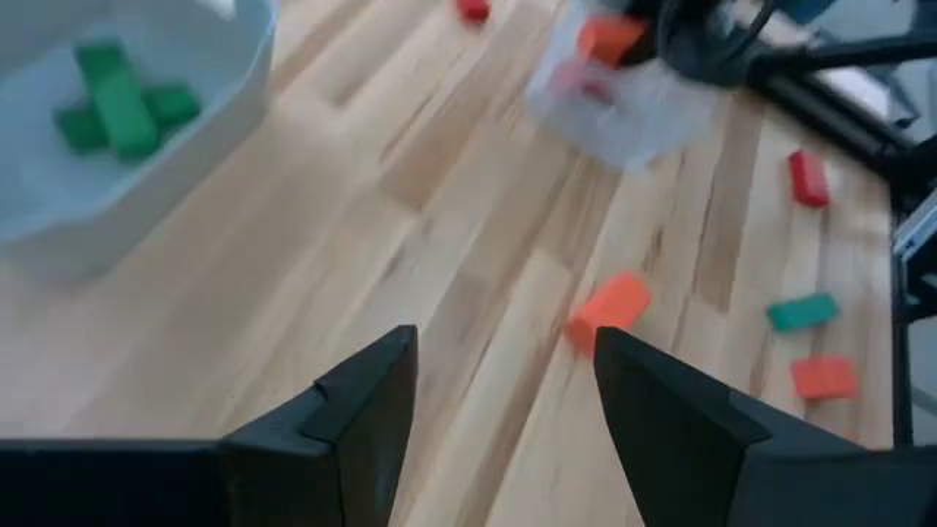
(1) How does the orange block at (620, 300) compare with the white bin at (60, 218) in distance from the camera? Answer closer or farther.
Solution: farther
(2) Is the straight-line distance between the gripper's fingertips and the long green block at (798, 314) at most 24 centimetres? (Y/N)
Solution: N
(3) Is the orange block at (620, 300) positioned on the right or on the left of the long green block at (798, 314), as seen in the image?
Solution: left
(4) Ignoring horizontal offset, is the white bin at (60, 218) down or up from the long green block at (798, 314) in the frame?
Solution: up
(5) Which way across the photo must the orange block at (620, 300) be dragged so that it reaches the white bin at (60, 218)? Answer right or left.
Solution: left
